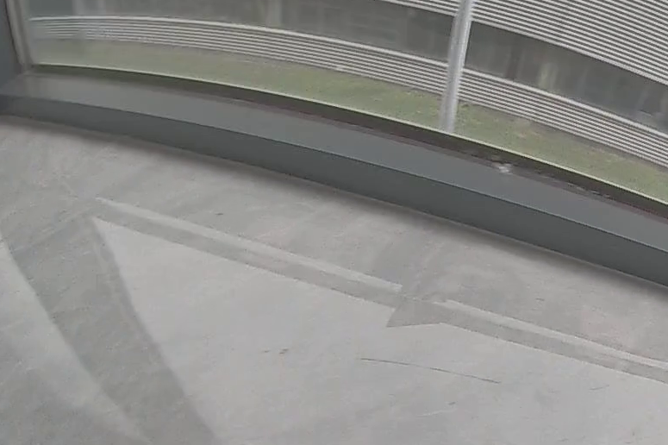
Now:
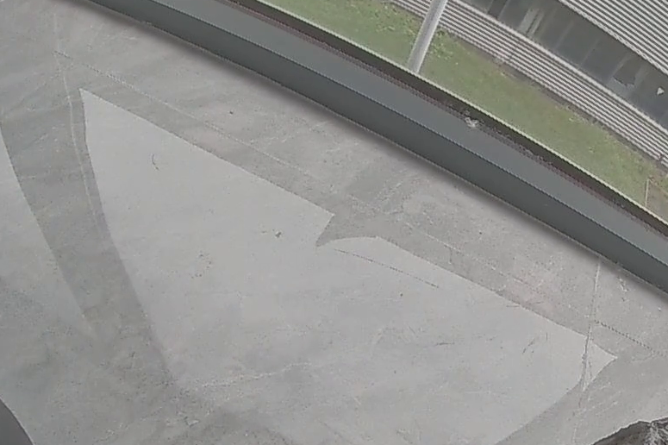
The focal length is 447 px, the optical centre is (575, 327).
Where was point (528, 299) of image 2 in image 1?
[618, 371]
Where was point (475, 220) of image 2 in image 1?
[531, 284]
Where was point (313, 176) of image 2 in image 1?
[322, 268]
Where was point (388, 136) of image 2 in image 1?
[407, 205]
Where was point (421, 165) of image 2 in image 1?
[453, 230]
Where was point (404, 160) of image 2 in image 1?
[432, 229]
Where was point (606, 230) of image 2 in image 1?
out of view
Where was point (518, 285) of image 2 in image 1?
[601, 355]
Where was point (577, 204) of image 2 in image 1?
[651, 239]
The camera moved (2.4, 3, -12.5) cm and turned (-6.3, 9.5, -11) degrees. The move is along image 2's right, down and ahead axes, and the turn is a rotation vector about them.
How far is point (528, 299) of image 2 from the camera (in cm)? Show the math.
Match in image 1: (618, 371)
Lens distortion: small
With the camera's turn undone = (618, 371) rotated by (6.3, -9.5, 11) degrees = (540, 322)
Shift in y = 322 - 299 = 23 px
Pixels from centre = 322 - 327 = -5 px
Depth = (focal length × move down - pixels from centre × move ahead) / shift = (447 × 3 - (-5) × (-12.5)) / 23 = (1341 - 62.5) / 23 = 1278.5 / 23 = 55.6 cm
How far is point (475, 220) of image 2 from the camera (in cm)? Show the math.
Match in image 1: (531, 284)
Lens distortion: small
With the camera's turn undone = (531, 284) rotated by (6.3, -9.5, 11) degrees = (468, 216)
Shift in x = 468 - 475 = -7 px, too small to triangulate
Depth ≈ 55.9 cm
